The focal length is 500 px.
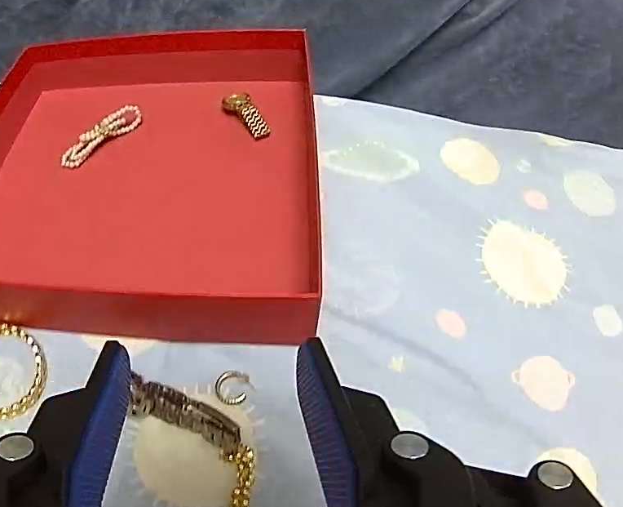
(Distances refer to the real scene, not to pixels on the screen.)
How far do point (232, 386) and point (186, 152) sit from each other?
17.7 centimetres

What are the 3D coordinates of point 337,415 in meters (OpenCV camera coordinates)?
(0.006, 0.031, 0.092)

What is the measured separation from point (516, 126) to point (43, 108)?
2.348 ft

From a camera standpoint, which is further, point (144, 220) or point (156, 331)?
point (144, 220)

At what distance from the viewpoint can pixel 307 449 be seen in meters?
0.232

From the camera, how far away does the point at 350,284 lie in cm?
28.7

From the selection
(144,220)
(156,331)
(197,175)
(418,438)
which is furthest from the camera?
(197,175)

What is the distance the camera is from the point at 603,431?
0.792 ft

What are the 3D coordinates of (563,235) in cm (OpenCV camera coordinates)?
(18.1, -1.0, 32.5)

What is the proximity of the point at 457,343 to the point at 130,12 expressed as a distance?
0.733 meters

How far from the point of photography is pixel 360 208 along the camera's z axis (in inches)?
12.69

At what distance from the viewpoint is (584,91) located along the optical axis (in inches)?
28.99

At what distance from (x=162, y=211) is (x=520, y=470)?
26.4cm

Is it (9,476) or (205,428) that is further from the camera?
(205,428)

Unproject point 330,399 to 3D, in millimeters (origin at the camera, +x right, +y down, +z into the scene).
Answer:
(5, 29, 98)

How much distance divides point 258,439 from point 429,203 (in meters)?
0.188

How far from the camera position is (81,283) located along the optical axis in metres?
0.276

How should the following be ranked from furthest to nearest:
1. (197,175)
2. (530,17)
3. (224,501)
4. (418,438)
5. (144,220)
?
1. (530,17)
2. (197,175)
3. (144,220)
4. (224,501)
5. (418,438)

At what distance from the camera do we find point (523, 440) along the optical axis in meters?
0.239

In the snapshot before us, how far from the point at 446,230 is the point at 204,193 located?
6.32 inches

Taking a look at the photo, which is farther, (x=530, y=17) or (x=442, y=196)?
(x=530, y=17)

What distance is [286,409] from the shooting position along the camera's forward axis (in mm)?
244

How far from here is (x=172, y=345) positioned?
257 mm
